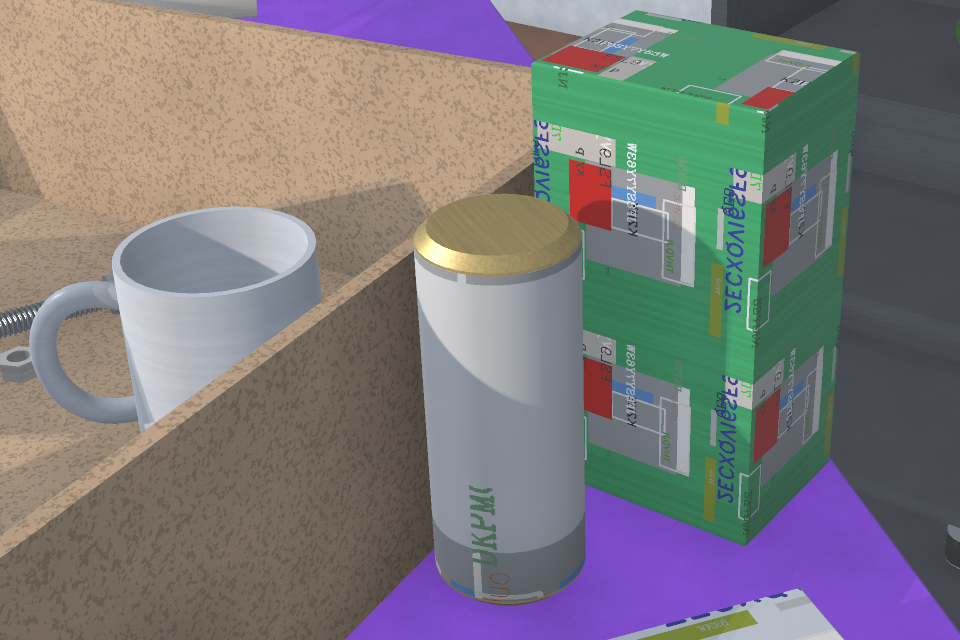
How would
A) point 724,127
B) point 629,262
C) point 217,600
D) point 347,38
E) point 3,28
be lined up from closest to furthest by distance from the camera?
point 217,600
point 724,127
point 629,262
point 347,38
point 3,28

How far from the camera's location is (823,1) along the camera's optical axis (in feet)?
5.624

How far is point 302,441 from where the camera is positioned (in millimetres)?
487

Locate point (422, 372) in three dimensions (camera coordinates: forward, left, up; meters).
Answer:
(0.527, 0.019, -0.017)

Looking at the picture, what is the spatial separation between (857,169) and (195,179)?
48.20 inches

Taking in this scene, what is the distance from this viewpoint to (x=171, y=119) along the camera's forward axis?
2.556 feet

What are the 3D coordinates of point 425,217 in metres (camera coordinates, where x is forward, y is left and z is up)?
(0.723, 0.025, 0.046)

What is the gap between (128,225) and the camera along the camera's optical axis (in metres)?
0.823

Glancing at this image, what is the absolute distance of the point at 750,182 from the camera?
0.504 m

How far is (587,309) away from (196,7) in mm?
366

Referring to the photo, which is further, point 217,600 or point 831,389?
point 831,389

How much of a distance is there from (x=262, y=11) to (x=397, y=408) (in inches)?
26.10

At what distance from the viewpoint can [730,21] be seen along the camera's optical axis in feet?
5.135

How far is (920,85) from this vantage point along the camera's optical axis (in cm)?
151.4

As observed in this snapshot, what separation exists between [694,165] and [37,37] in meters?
0.419

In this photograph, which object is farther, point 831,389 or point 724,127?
point 831,389

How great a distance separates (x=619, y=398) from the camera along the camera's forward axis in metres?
0.578
